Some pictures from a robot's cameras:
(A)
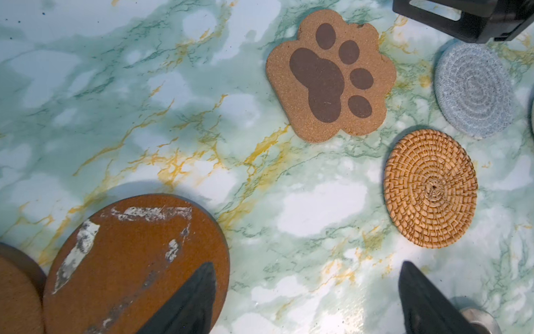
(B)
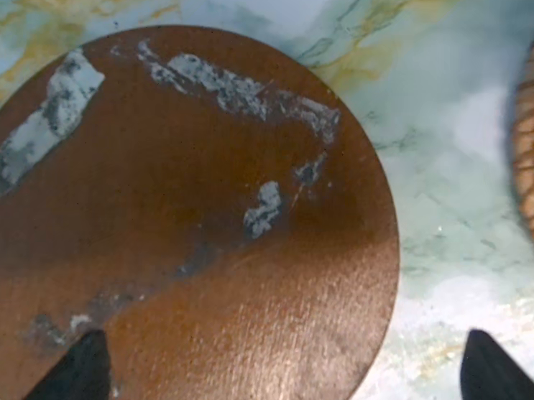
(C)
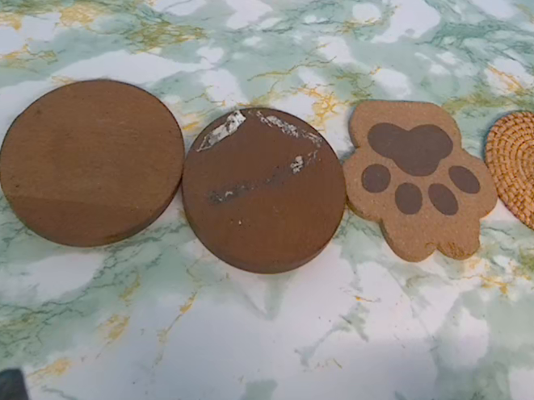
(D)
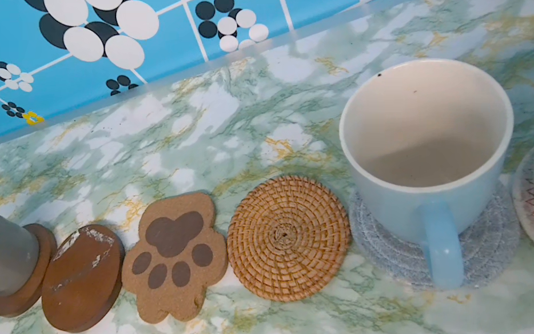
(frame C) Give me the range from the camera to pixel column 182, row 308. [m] 0.331
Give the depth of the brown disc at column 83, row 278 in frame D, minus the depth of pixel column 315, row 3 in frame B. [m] 0.265
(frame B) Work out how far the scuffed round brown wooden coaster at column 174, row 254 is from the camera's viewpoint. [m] 0.124
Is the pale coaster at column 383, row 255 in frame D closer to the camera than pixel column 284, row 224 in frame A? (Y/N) N
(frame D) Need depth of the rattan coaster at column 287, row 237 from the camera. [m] 0.338
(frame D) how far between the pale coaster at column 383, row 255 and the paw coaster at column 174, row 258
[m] 0.183
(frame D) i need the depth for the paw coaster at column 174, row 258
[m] 0.362
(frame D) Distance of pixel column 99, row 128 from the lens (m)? 0.513
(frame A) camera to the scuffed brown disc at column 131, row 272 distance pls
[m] 0.189
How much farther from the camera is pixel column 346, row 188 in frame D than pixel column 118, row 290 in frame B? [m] 0.222
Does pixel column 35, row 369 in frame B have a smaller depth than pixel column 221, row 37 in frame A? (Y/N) Y
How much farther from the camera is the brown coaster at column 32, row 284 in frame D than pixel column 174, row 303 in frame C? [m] 0.071
